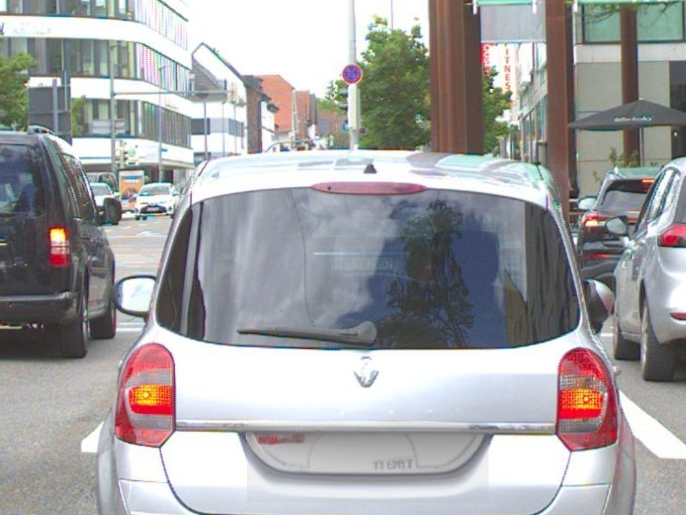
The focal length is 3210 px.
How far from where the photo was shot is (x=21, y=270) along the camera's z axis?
1002 inches

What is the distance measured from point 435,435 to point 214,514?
0.68 metres

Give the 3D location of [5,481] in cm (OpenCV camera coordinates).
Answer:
(-164, 108, 1567)

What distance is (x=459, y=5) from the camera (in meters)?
78.0

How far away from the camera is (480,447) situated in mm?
9292

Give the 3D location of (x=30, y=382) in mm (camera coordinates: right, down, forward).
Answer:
(-2233, 884, 23018)

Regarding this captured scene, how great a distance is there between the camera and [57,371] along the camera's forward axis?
2411 cm

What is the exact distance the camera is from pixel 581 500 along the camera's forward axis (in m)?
9.35

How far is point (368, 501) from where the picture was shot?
9.30 meters

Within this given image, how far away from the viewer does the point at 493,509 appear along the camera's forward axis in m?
9.27

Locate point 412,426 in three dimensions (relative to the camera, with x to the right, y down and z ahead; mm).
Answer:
(203, 488, 9353)

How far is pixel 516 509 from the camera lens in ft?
30.5

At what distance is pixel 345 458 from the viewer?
9337 millimetres

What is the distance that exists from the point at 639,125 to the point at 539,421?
68.3 meters
